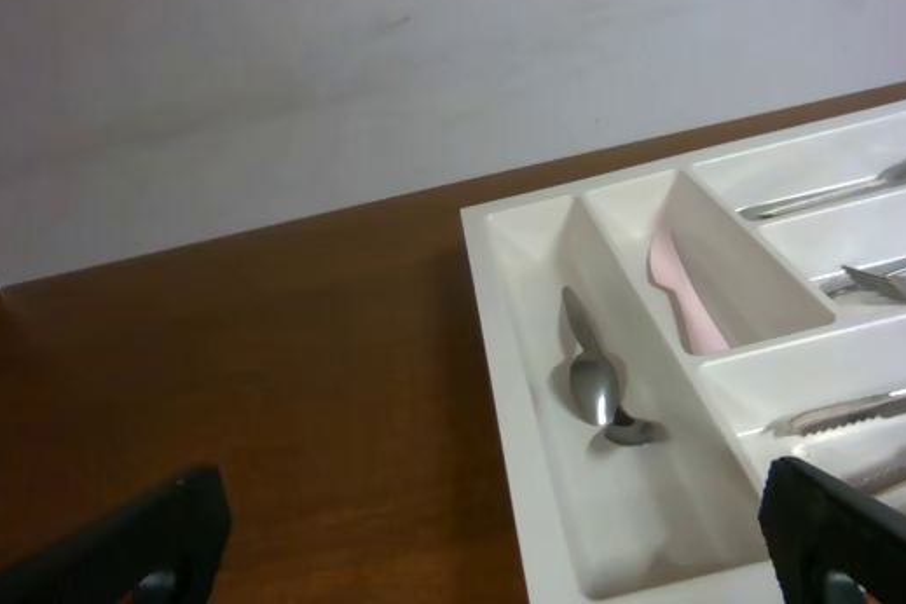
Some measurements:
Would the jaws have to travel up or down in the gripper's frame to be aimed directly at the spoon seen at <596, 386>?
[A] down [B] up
A
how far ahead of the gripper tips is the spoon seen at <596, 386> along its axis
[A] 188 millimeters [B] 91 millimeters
A
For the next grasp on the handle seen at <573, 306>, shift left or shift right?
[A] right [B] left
A
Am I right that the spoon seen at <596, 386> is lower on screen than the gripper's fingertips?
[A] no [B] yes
A
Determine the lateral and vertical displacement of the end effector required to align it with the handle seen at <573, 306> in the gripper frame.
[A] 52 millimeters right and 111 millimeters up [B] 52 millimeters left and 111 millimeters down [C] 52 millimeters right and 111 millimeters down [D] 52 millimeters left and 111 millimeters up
C
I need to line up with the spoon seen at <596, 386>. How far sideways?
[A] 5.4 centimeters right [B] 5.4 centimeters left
A
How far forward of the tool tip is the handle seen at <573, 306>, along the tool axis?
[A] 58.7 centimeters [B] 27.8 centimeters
B
